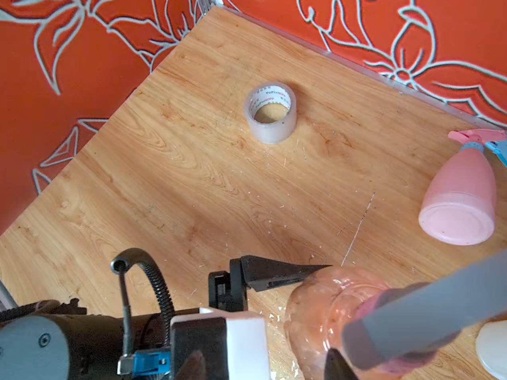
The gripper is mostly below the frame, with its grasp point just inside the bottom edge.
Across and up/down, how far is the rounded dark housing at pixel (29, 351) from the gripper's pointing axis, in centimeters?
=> 13.1cm left, 4.1cm down
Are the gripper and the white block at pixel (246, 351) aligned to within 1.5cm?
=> no
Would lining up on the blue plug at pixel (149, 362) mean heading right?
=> no
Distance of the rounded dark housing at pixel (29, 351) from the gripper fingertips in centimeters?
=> 14.2cm
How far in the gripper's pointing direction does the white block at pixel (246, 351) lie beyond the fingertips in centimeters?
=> 2.8cm
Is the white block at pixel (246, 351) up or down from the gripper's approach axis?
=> down
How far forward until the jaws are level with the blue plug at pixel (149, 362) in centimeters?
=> 2.5cm
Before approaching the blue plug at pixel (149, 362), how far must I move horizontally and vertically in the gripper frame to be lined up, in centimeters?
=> 5.9cm left, 3.4cm down
